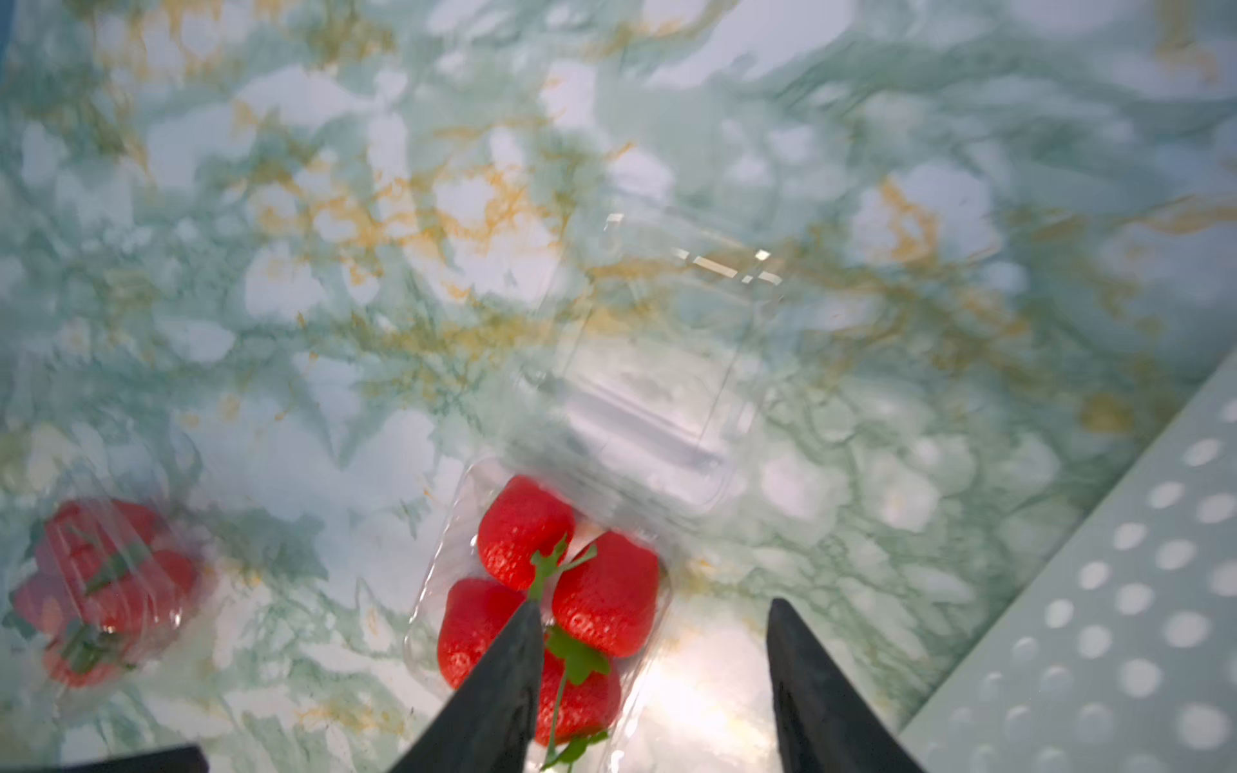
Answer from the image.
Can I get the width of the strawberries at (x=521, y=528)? 3.1 cm
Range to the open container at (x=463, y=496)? 20.8 cm
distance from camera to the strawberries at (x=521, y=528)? 17.3 cm
